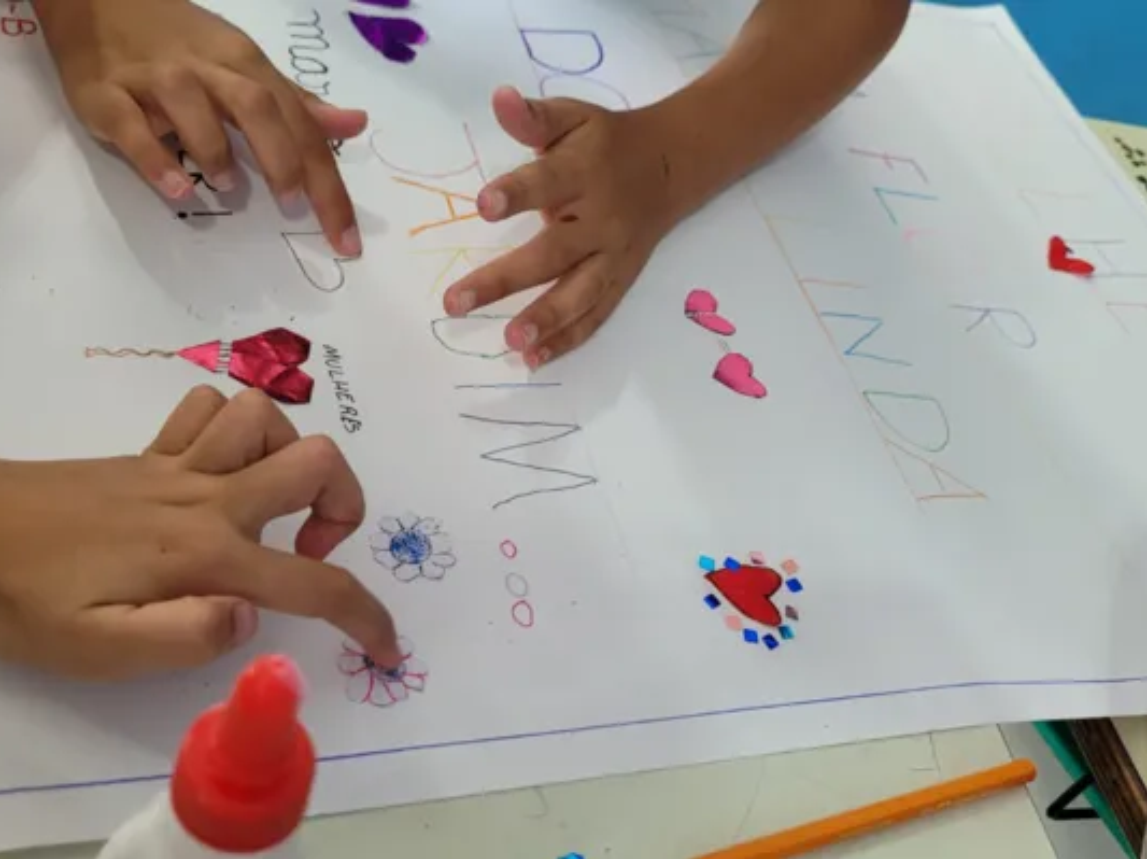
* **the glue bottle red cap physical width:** 3.0 cm
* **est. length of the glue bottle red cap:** 4.6 cm
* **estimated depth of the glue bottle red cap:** 46.2 cm
